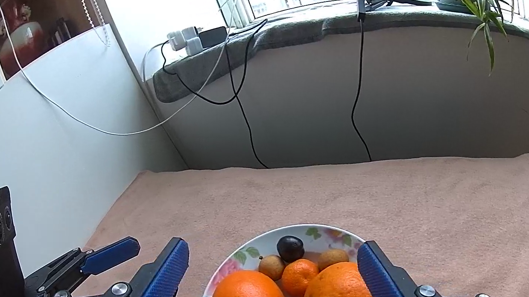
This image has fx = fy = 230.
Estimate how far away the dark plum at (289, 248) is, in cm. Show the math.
True size ~ 2.6 cm
Endpoints: (278, 253), (303, 242)
Size in pixels = sqrt((303 - 278)**2 + (253 - 242)**2) = 27 px
Distance from the camera = focal length * true size / size in pixels = 230 * 2.6 / 27 = 22.1 cm
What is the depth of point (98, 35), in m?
0.355
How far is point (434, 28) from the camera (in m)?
0.247
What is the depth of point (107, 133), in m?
0.426
